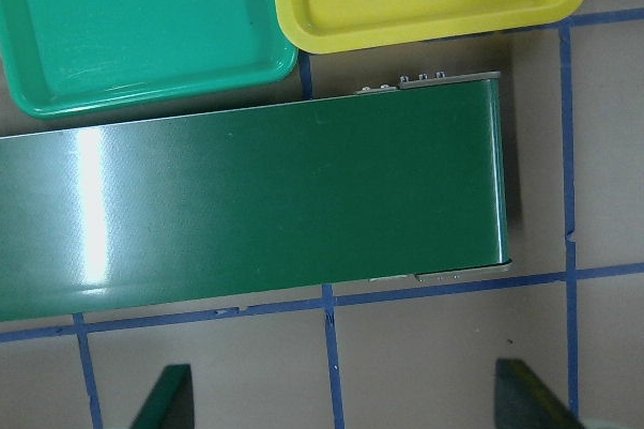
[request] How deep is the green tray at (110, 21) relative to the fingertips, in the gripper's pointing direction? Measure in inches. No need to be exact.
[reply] 12 inches
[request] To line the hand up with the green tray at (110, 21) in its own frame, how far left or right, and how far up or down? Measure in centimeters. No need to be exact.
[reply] 18 centimeters to the left and 18 centimeters up
